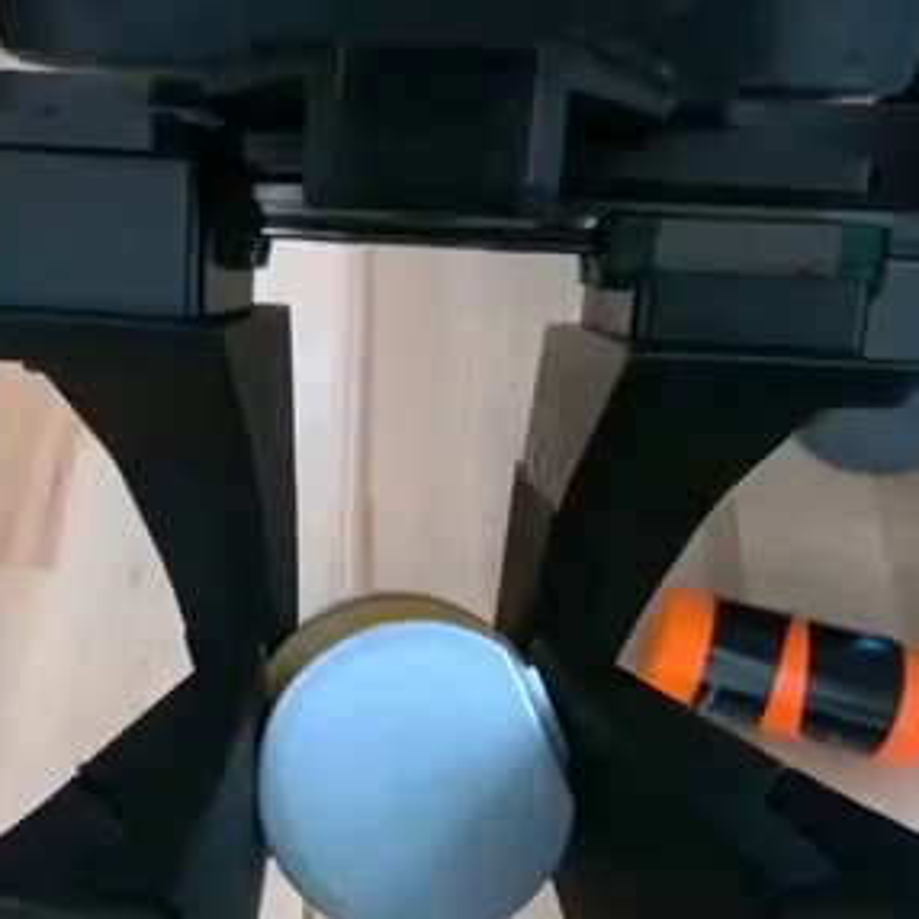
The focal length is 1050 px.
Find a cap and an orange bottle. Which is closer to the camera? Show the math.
Cap: at (409, 785), depth ≈ 8.6 cm
Orange bottle: at (811, 682), depth ≈ 27.7 cm
Depths: 8.6 < 27.7
Answer: cap
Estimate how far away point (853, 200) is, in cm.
10.6
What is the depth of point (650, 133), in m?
0.11
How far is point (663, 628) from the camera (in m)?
0.29
